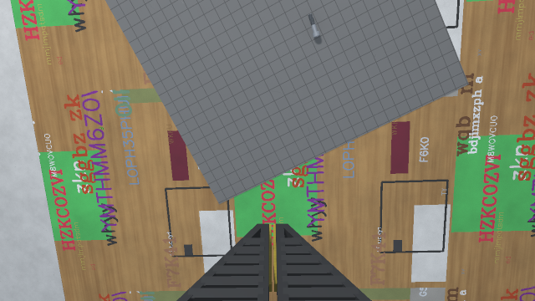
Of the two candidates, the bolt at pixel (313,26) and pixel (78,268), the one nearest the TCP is the bolt at pixel (313,26).
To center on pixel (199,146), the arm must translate left.
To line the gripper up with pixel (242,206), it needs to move 35 millimeters to the left.
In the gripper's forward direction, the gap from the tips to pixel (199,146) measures 240 millimeters.
